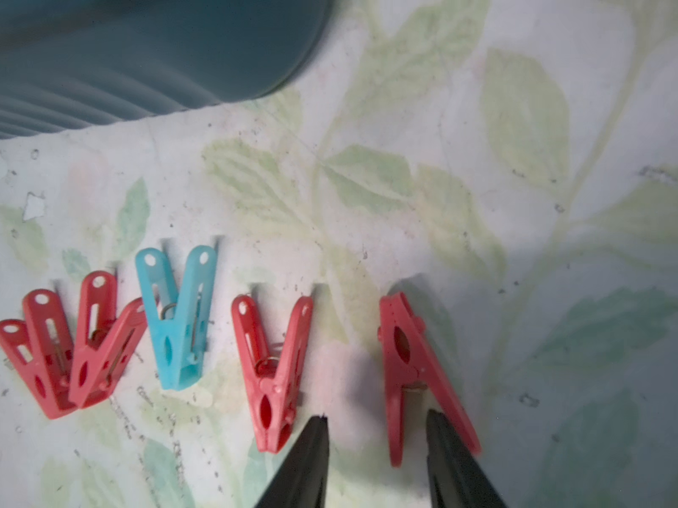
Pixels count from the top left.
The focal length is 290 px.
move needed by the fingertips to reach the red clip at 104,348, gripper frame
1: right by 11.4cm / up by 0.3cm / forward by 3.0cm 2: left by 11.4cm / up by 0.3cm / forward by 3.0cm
2: left by 11.4cm / up by 0.3cm / forward by 3.0cm
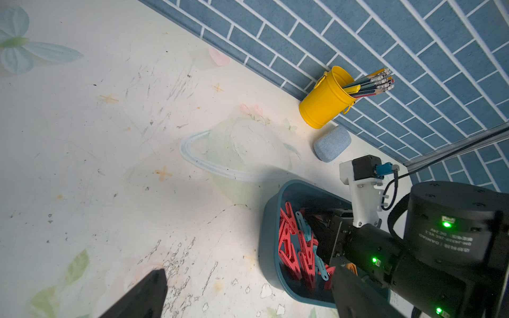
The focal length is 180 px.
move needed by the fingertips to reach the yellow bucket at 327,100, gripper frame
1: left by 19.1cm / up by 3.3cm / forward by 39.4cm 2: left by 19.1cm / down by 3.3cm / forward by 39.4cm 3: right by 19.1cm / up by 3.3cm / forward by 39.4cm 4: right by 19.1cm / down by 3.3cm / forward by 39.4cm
3: right by 19.1cm / up by 3.3cm / forward by 39.4cm
